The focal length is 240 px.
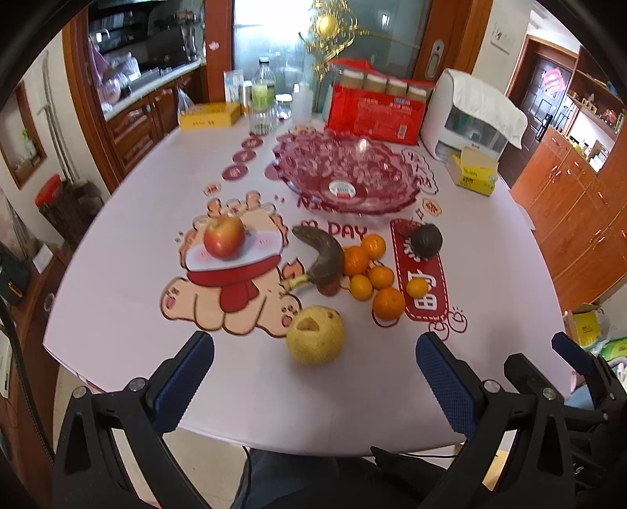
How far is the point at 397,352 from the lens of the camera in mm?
303

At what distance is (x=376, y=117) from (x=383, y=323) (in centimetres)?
54.8

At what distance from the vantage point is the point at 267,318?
314mm

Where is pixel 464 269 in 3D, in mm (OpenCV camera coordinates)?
(293, 7, 398)

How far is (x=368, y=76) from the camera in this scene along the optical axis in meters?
0.48

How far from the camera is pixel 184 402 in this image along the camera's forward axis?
0.07m

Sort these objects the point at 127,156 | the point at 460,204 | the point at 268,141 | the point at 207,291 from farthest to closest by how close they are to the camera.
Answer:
the point at 127,156 → the point at 268,141 → the point at 460,204 → the point at 207,291

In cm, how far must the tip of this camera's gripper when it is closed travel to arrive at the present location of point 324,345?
12.6

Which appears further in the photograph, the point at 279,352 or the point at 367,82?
the point at 367,82

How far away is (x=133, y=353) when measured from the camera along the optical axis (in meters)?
0.26

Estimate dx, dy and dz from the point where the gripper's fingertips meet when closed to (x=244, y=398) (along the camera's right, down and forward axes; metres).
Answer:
(-0.081, 0.126, 0.122)

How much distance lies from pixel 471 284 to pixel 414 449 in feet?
1.00

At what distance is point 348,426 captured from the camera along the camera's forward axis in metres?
0.25

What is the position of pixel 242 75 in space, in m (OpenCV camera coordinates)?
(-0.230, -0.632, 0.593)

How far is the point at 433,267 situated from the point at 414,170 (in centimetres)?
31.4

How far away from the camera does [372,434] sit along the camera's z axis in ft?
0.79

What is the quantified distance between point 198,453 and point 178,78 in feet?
7.98

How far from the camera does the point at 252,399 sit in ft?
0.83

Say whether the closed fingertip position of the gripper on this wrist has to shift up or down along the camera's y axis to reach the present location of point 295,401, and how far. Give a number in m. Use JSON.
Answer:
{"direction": "down", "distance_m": 0.129}

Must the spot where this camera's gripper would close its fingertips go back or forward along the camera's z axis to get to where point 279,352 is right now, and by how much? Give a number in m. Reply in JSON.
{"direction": "forward", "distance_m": 0.160}

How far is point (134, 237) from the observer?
361 millimetres

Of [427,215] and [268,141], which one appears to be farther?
[268,141]

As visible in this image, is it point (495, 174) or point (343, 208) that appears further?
point (495, 174)

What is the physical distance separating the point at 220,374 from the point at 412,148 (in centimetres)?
75.4

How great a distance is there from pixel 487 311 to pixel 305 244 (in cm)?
35.6

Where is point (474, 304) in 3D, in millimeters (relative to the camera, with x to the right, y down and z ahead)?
(291, 69, 357)

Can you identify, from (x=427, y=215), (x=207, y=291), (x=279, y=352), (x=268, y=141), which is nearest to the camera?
(x=279, y=352)
